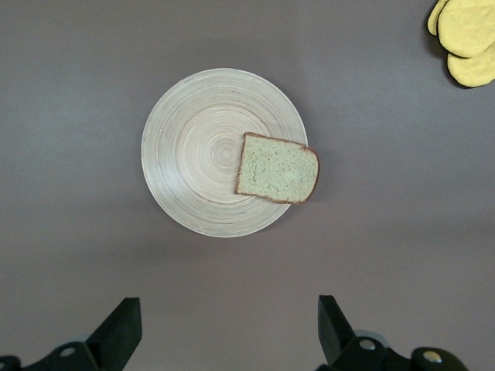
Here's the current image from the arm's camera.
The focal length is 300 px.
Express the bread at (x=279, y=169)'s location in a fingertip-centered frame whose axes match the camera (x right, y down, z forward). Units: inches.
2.5, -3.8, 14.3
